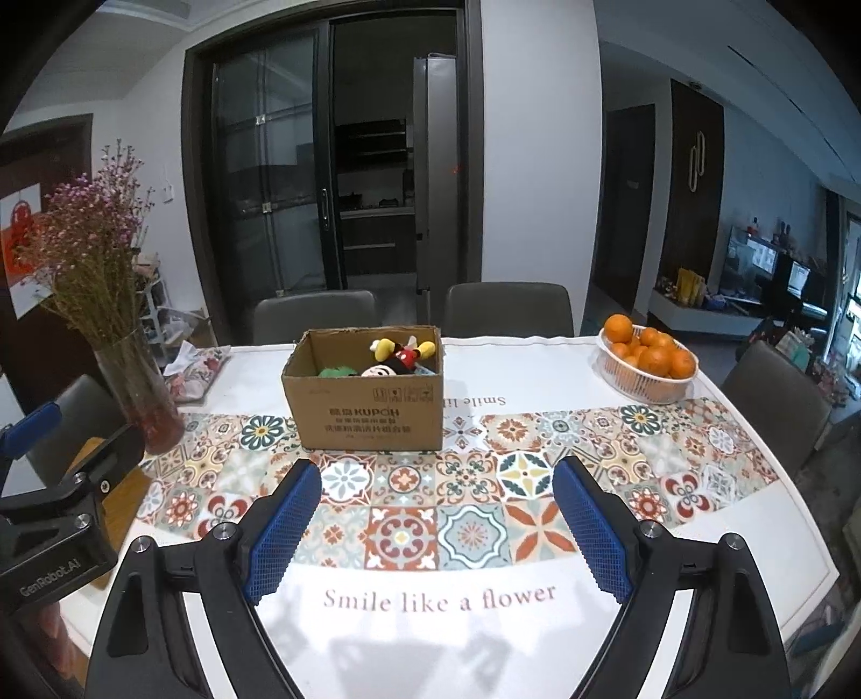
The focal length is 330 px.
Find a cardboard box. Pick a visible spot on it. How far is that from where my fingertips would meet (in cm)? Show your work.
Where the fingertips would meet: at (438, 461), depth ~ 12.9 cm
Cardboard box: at (345, 413), depth ~ 47.4 cm
Ahead = object depth - fingertip depth = 47.4 - 12.9 = 34.5 cm
Right of the fingertips ~ -13.4 cm
Down from the fingertips ~ 2.7 cm
Distance = sqrt(ahead**2 + right**2 + down**2) = sqrt(34.5**2 + (-13.4)**2 + 2.7**2) = 37.1 cm
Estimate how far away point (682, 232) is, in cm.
208.5
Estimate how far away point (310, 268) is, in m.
1.668
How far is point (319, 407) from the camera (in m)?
0.468
